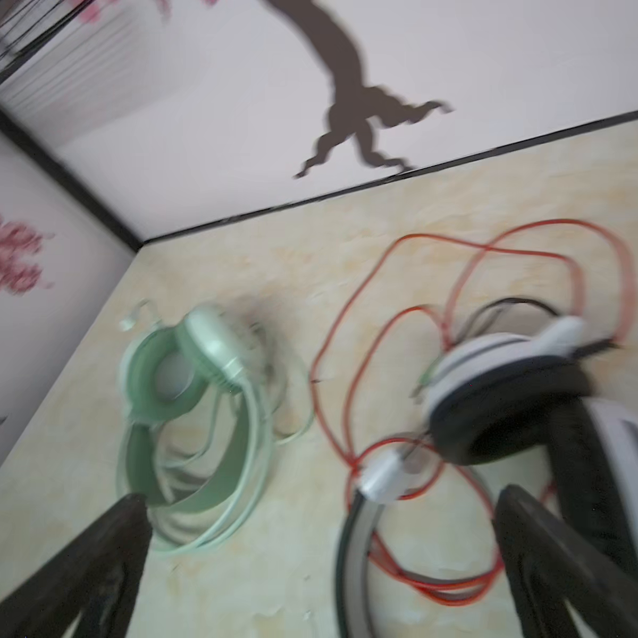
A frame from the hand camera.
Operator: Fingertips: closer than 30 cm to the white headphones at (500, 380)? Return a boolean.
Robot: true
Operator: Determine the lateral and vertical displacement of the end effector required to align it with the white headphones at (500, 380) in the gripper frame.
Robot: 10.2 cm to the right, 3.9 cm down
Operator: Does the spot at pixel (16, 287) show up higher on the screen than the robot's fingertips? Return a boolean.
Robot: true
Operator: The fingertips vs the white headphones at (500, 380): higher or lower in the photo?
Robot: lower
